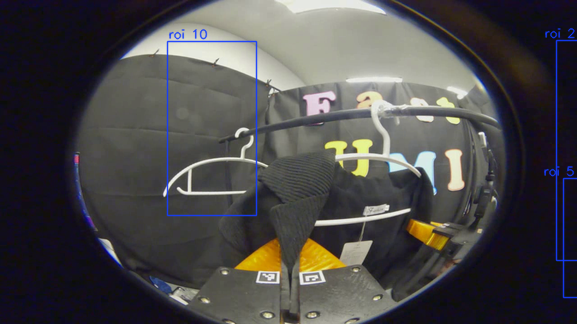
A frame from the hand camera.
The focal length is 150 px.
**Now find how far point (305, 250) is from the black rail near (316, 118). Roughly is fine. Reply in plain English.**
~9 inches

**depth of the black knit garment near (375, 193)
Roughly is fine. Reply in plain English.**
8 inches.

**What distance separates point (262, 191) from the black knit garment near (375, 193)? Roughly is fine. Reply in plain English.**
Estimated: 7 inches.

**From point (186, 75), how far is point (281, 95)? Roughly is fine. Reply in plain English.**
roughly 37 inches

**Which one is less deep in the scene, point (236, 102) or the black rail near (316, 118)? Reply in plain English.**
It looks like the black rail near (316, 118) is nearer.

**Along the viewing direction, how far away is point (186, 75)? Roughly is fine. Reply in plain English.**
Roughly 26 inches.

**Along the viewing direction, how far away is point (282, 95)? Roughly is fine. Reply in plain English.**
About 51 inches from the camera.

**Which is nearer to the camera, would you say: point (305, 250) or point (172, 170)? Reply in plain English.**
Going with point (305, 250).

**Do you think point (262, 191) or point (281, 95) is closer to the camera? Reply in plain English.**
Point (262, 191) is closest.

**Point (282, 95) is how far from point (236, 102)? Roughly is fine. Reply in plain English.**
19 inches

